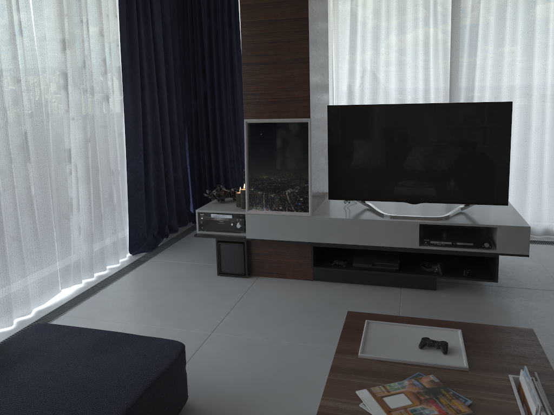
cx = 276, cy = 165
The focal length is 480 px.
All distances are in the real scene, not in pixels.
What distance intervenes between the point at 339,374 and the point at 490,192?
2018 mm

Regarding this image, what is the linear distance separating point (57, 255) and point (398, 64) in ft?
11.1

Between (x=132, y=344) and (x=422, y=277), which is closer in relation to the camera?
(x=132, y=344)

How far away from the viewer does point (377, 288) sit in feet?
11.1

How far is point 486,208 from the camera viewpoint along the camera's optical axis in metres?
3.53

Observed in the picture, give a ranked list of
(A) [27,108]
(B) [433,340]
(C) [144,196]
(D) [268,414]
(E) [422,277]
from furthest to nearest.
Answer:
(C) [144,196], (E) [422,277], (A) [27,108], (D) [268,414], (B) [433,340]

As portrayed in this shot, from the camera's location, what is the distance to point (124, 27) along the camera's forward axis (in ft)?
13.2

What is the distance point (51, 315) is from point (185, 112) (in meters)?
2.64

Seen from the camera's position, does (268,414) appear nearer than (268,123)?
Yes

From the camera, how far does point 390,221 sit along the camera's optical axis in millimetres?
3270

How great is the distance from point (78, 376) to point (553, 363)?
223 centimetres

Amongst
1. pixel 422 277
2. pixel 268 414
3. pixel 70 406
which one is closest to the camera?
pixel 70 406

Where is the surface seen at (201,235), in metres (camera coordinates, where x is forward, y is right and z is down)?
(3.68, -0.58, 0.55)

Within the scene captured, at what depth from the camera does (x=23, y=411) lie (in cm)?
162

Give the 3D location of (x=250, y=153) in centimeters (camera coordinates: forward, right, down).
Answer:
(351, -19, -9)

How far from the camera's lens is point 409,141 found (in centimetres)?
336

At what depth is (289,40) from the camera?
3.33 meters

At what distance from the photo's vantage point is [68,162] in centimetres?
338

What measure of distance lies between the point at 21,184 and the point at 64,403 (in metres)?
1.78

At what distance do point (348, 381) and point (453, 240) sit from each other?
1736 mm

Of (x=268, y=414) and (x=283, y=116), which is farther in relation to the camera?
(x=283, y=116)

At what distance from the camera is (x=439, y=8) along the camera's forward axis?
444 centimetres

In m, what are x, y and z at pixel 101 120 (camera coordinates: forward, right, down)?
(3.81, -1.40, -0.35)
